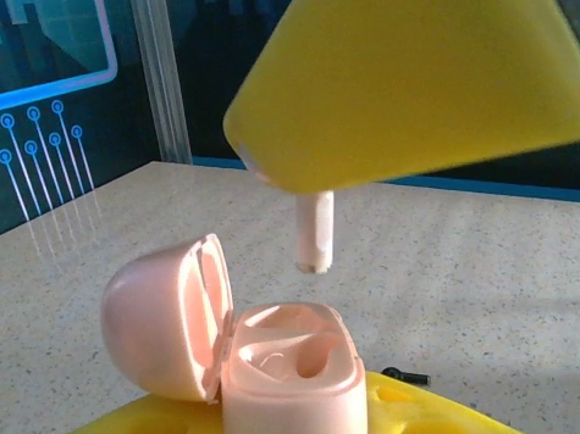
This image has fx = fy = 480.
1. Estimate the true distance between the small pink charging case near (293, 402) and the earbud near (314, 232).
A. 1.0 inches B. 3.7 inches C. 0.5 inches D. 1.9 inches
A
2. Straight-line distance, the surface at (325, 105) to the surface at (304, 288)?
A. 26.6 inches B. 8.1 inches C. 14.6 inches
C
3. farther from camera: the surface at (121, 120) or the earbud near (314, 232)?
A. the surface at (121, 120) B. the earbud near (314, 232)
A
